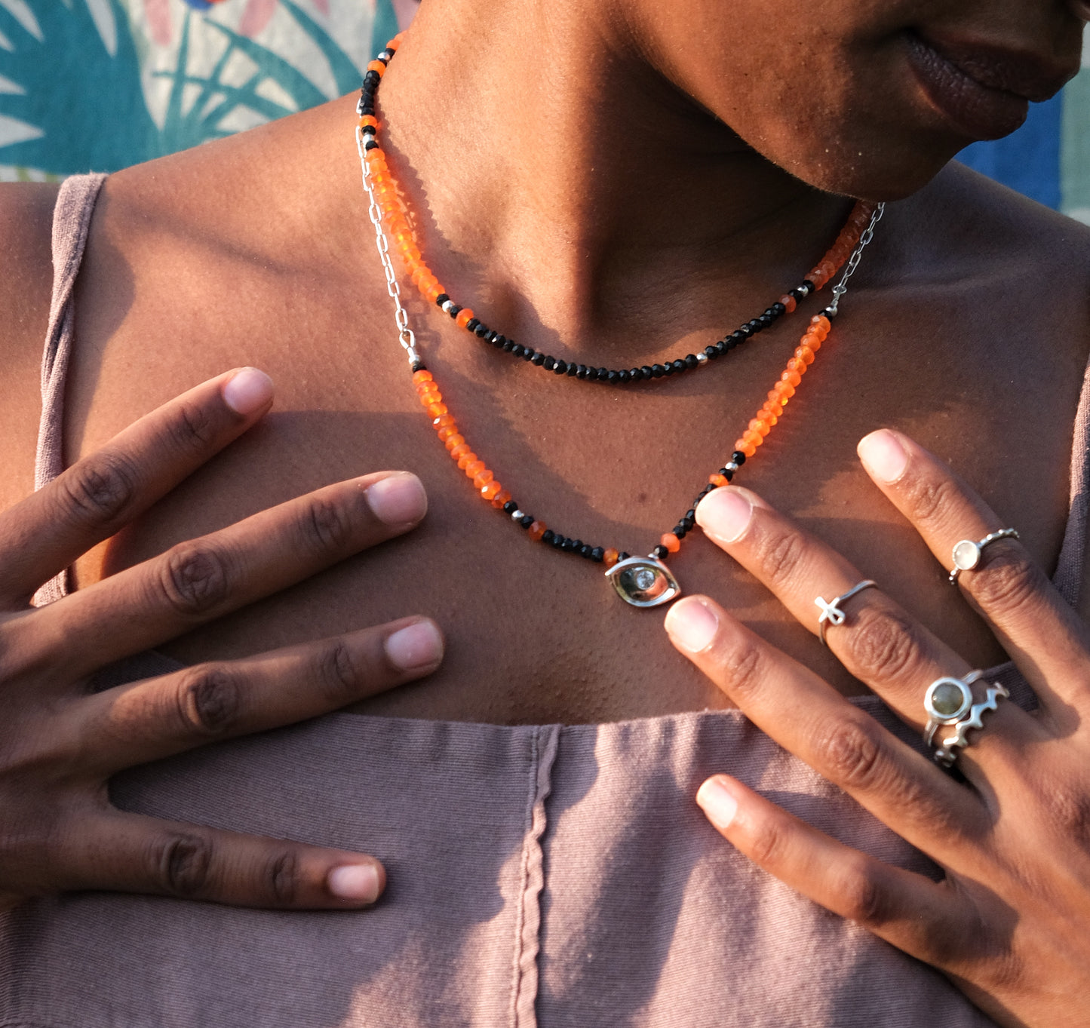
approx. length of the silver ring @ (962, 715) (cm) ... 2.2
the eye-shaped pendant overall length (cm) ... 1.8
